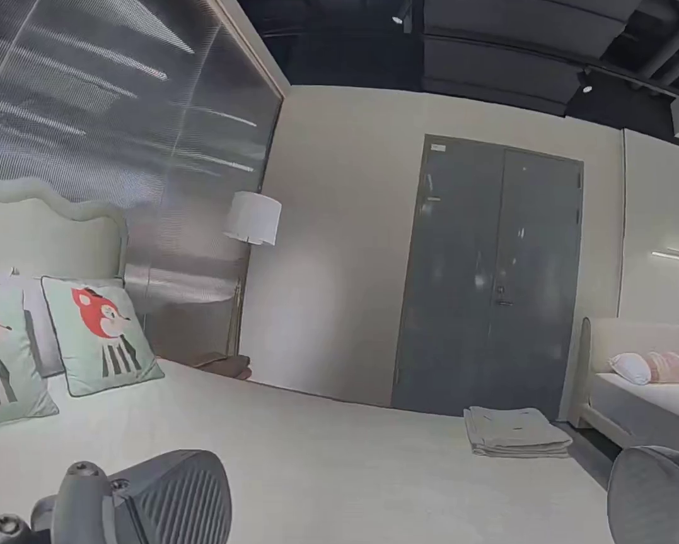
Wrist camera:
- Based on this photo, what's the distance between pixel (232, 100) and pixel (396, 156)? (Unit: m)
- 1.42 m
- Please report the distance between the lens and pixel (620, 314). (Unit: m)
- 2.36 m
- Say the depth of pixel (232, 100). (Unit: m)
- 2.46 m
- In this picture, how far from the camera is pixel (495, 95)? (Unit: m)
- 2.67 m
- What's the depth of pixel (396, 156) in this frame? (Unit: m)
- 2.92 m
